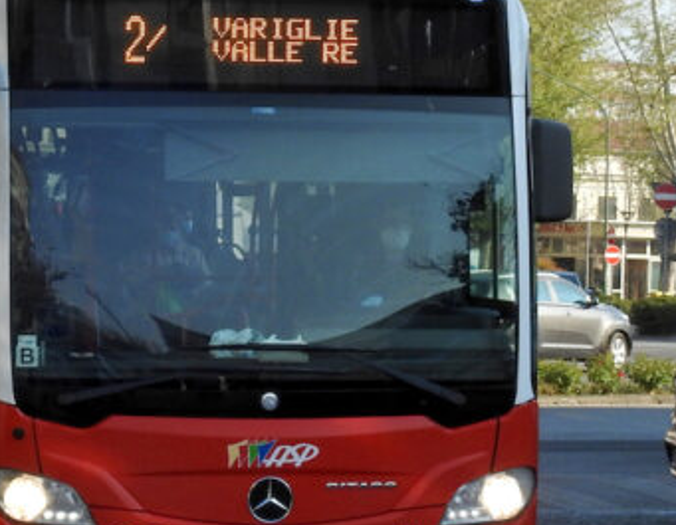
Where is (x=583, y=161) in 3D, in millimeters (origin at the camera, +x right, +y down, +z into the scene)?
(6607, -2715, 64208)

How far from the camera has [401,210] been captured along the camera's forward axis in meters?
9.79

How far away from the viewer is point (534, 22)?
5917 centimetres

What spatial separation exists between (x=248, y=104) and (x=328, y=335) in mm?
1050

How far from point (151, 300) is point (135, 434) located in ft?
1.77

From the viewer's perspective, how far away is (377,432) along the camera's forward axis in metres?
9.56

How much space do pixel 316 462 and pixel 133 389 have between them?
776 mm

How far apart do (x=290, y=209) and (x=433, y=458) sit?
116 centimetres

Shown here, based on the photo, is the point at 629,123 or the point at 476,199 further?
the point at 629,123

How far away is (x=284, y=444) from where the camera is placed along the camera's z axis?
9485 millimetres

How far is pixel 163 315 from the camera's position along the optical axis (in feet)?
31.3

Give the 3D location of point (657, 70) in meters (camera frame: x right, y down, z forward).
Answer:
(8.68, -5.22, 64.82)

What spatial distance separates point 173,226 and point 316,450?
1067mm

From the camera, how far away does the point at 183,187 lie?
9.70 meters

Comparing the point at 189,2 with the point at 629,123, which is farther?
the point at 629,123

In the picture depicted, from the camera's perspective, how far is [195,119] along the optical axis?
32.3 ft

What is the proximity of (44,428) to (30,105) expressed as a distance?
4.41ft

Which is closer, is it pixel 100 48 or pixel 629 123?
pixel 100 48

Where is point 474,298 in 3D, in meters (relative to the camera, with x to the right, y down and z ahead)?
(0.56, 0.15, 9.77)

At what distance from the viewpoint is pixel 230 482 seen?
948cm

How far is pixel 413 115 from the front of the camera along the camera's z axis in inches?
391
